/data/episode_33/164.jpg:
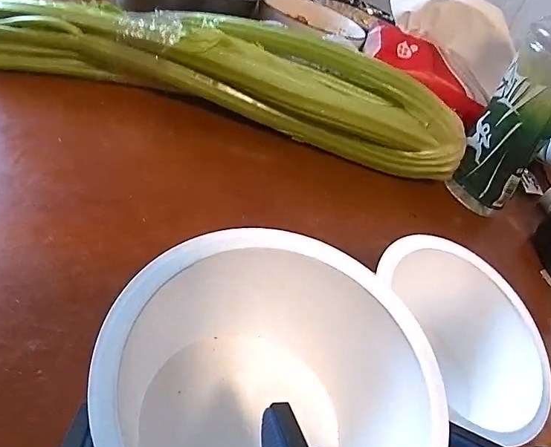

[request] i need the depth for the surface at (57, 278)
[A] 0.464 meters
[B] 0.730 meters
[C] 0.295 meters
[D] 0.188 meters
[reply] D
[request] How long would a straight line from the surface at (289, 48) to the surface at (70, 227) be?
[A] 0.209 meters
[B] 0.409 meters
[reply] A
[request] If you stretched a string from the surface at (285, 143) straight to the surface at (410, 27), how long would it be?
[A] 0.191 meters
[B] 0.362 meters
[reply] A
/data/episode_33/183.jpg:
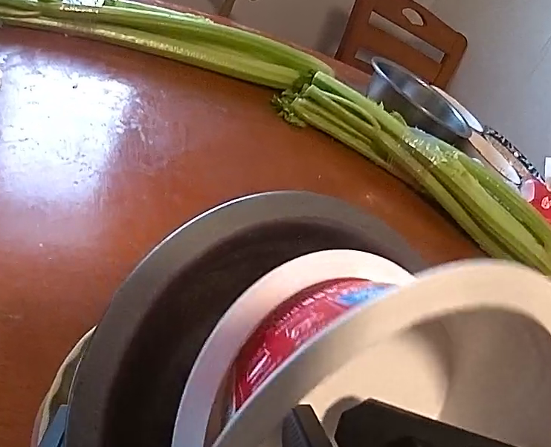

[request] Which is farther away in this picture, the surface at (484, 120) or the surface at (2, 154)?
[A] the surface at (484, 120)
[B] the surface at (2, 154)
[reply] A
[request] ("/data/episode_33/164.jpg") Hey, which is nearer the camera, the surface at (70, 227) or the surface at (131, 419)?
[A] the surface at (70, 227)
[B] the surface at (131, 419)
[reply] B
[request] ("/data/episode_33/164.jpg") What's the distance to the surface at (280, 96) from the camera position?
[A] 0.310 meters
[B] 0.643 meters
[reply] A
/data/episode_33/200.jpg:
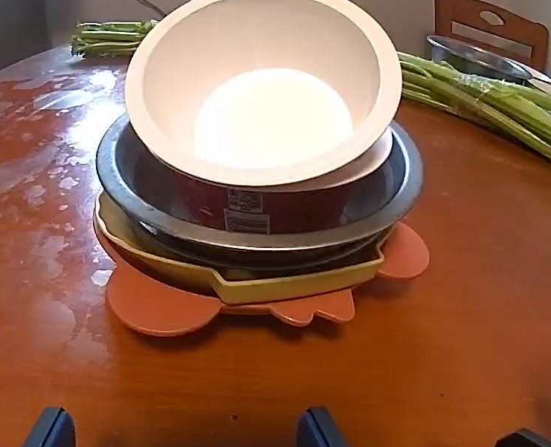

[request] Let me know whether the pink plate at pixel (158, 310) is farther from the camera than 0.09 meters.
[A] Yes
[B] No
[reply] A
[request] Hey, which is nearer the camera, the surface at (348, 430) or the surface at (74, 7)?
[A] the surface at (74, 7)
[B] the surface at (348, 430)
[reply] B
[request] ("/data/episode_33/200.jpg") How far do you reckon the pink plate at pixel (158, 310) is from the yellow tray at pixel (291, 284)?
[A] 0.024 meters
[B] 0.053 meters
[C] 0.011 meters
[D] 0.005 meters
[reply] B
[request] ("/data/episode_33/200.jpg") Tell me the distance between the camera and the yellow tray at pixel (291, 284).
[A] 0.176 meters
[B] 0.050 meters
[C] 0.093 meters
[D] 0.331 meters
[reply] A
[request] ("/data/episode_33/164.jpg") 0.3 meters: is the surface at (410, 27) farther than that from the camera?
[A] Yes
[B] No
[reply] A
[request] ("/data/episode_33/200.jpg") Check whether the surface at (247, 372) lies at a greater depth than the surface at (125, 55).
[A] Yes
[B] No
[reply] B
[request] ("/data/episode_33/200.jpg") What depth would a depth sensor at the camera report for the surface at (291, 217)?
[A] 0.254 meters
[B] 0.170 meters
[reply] B
